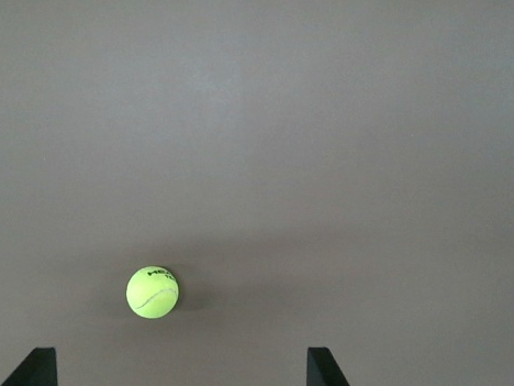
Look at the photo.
[request] Check whether the width of the ball near [152, 291] is under 13 cm. True or false?
[reply] True
[request] what depth is the ball near [152, 291] at
[centimeters] Number only.
[reply] 54.9
